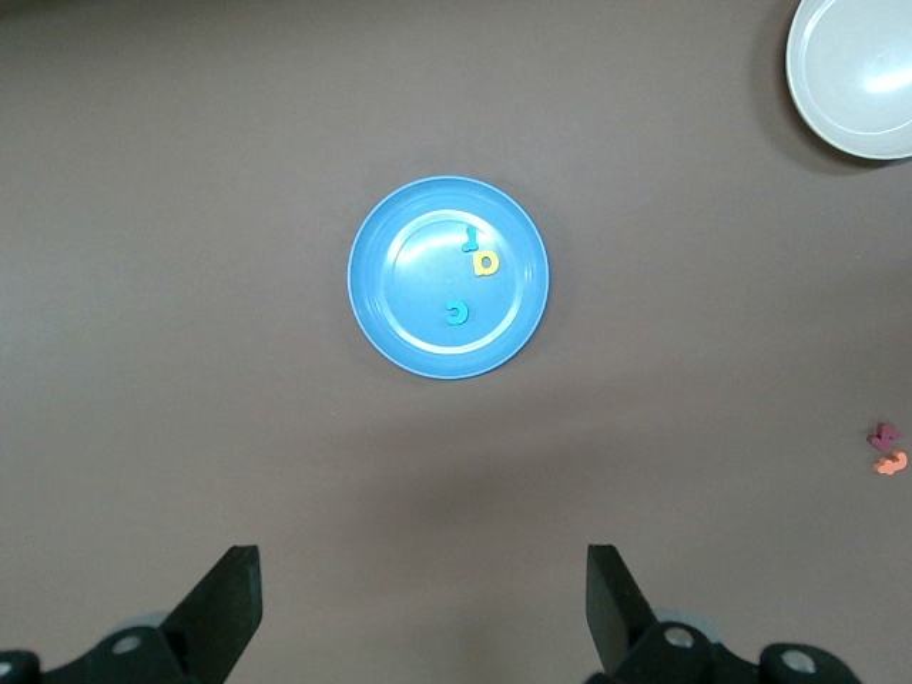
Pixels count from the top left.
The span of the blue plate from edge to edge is 19.8 cm.
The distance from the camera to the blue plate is 55.8 cm.
